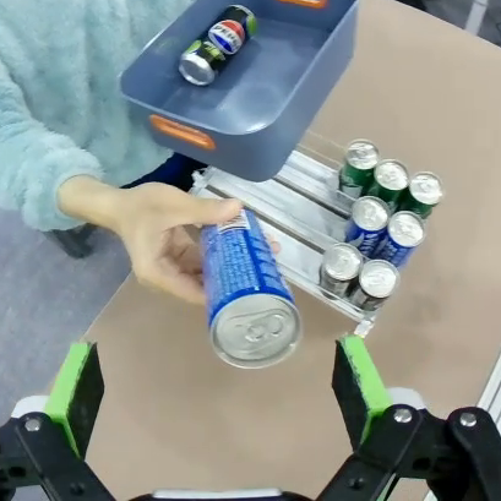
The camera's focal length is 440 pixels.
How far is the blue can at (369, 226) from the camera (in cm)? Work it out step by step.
Physical span ≈ 5.0 cm
Opposite edges: (349, 221), (385, 231)
Span in the image = √((385 − 349)² + (231 − 221)²) = 37 px
Distance from the camera = focal length × physical span / span in the image = 440 × 5.0 / 37 = 59.5 cm
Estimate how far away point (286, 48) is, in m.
0.571
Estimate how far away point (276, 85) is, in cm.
54.5
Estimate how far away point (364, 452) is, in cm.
8.6
